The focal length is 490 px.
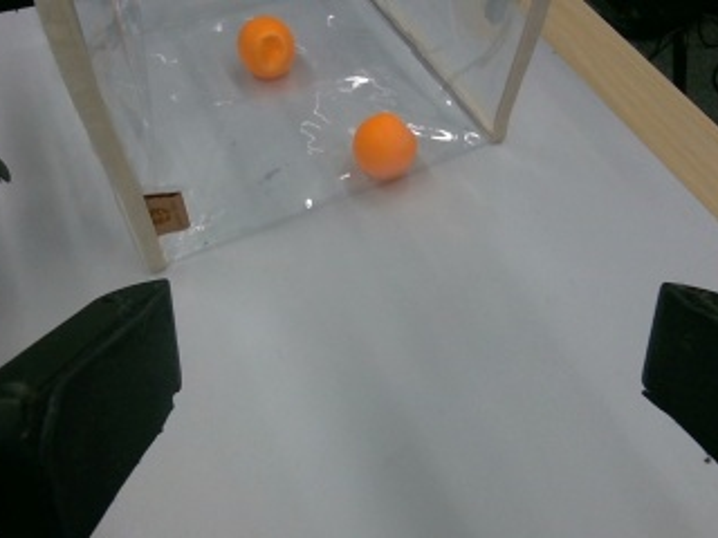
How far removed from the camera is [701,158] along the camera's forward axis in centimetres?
37.5

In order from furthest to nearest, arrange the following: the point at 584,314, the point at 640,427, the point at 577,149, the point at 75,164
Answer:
the point at 577,149 > the point at 75,164 > the point at 584,314 > the point at 640,427

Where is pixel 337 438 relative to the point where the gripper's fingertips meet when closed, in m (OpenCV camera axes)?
(-0.022, 0.079, 0.134)

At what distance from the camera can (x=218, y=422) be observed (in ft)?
0.810

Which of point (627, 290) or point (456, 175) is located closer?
point (627, 290)

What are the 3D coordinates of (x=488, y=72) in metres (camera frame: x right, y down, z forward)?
(0.091, -0.138, 0.339)

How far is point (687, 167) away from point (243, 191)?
334 mm

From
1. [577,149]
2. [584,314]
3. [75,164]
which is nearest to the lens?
[584,314]

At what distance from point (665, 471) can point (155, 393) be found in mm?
268

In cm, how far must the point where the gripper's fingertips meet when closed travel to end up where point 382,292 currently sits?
17.3

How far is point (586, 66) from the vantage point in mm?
417

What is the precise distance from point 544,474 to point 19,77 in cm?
42.1

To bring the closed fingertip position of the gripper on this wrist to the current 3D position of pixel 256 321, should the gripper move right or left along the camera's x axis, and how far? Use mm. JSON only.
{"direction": "left", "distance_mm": 68}

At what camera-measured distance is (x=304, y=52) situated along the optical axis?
374 millimetres

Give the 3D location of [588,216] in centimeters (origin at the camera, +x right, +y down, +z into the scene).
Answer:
(15.2, -3.5, 31.8)

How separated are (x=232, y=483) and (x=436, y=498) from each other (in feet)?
0.324

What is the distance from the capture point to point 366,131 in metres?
0.300

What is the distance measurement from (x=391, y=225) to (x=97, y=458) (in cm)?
25.3

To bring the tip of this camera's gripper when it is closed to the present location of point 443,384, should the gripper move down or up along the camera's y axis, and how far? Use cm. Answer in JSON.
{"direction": "down", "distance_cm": 5.6}

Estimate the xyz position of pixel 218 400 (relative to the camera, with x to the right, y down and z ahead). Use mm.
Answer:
(-72, 67, 252)

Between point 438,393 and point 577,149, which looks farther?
point 577,149

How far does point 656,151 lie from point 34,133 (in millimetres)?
449

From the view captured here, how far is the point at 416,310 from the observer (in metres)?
0.281

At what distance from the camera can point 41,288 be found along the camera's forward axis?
0.275 meters

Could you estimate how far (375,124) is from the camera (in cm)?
29.8

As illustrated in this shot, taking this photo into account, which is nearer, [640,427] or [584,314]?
[640,427]

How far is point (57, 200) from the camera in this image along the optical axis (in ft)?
0.987
